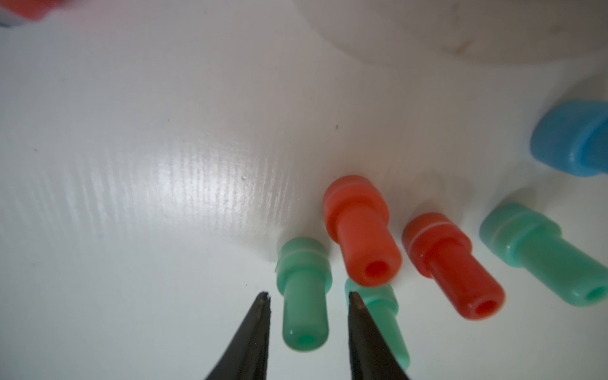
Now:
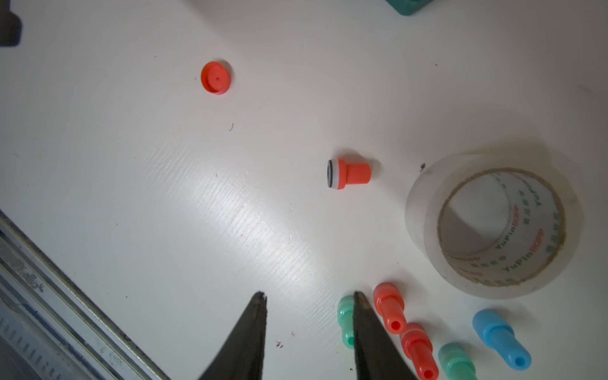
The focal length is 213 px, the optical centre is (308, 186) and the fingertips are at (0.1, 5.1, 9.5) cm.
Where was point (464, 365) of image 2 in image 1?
[539, 234]
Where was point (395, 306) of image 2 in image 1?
[371, 220]
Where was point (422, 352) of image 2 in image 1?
[452, 262]
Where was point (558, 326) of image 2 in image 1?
out of view
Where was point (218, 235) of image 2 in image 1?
out of view
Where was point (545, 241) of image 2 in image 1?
out of view
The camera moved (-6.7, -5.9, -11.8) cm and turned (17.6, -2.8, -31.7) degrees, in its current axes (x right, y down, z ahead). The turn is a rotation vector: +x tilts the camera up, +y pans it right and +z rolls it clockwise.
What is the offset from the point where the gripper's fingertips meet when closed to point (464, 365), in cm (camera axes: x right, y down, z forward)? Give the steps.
Same point in image 1: (539, 234)
Lens distortion: small, but non-square pixels can throw off triangulation
Depth ≈ 19.0 cm
Right of the camera ≈ 13.9 cm
Down from the camera ≈ 15.0 cm
From the fingertips = (right, down, depth) - fingertips = (13.9, 15.0, 19.0) - (0.1, 5.1, 9.5) = (13.8, 9.9, 9.5) cm
Is that point where the fingertips would close? no
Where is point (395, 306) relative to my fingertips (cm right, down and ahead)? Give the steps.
Same point in image 1: (371, 220)
Lens distortion: small
With the camera's turn undone = (371, 220) rotated by (-17.6, 2.8, 31.7) degrees = (340, 328)
Shift in x = 340 - 395 = -55 px
Pixels from centre = 340 - 308 = 32 px
Depth = (focal length * move right - pixels from centre * move ahead) / shift = (213 * (-6.7) - 32 * (-11.8)) / (-55) = (-1427.1 - (-377.6)) / (-55) = -1049.5 / (-55) = 19.1 cm
Right of the camera ≈ 7.8 cm
Down from the camera ≈ 10.1 cm
From the fingertips = (right, down, depth) - fingertips = (7.8, 10.1, 19.1) - (0.1, 5.1, 9.5) = (7.7, 5.0, 9.6) cm
Is that point where the fingertips would close? no
